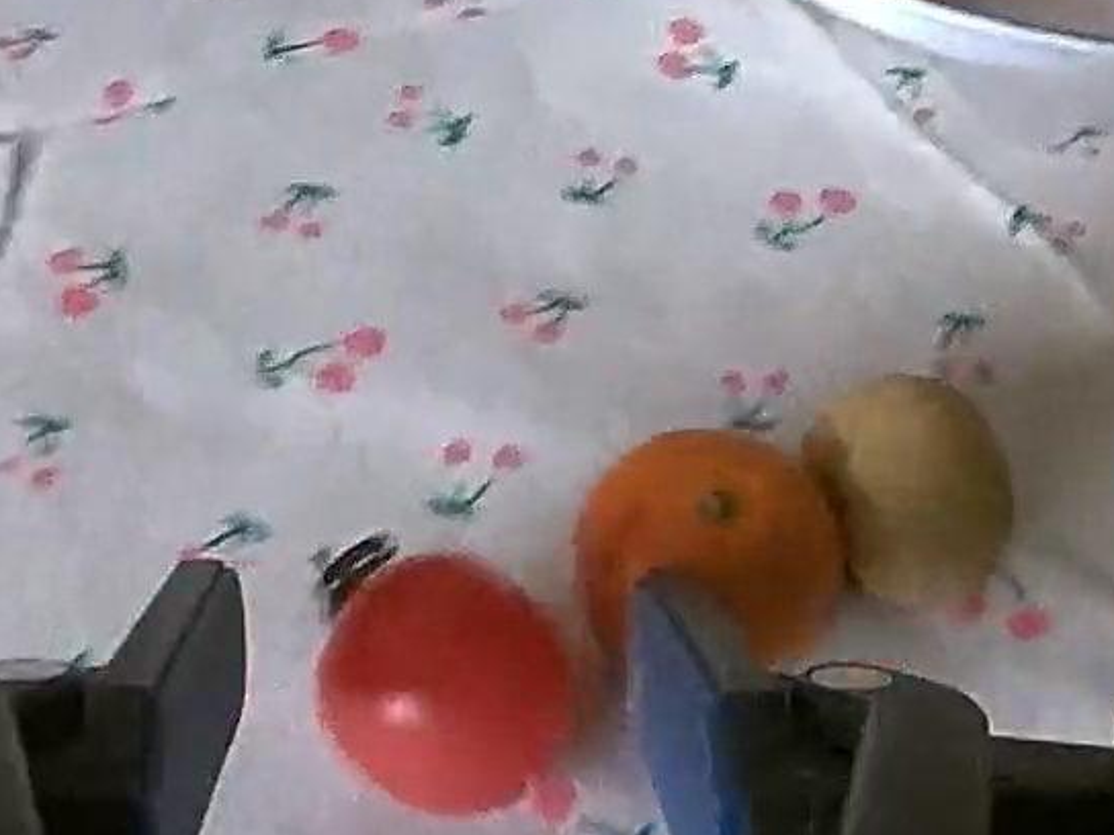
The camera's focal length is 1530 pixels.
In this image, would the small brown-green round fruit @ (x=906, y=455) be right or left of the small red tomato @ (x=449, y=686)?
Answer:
right
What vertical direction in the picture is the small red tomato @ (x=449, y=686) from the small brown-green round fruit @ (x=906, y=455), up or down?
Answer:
down
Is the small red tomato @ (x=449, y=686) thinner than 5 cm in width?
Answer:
yes
